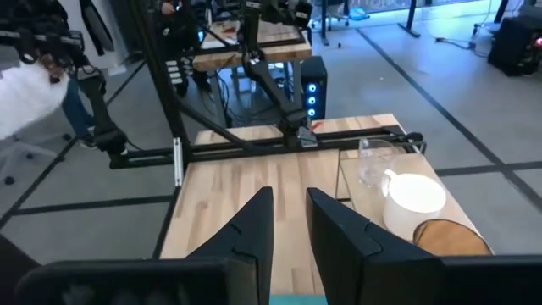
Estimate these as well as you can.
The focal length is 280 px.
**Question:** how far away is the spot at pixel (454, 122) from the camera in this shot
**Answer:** 242.0 cm from the camera.

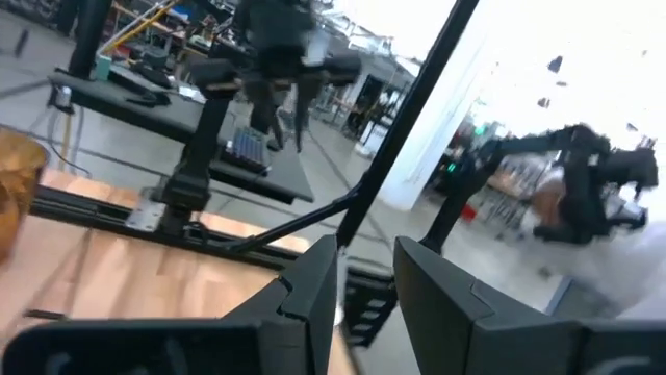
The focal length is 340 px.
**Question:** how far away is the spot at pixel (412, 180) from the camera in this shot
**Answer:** 497.1 cm from the camera.

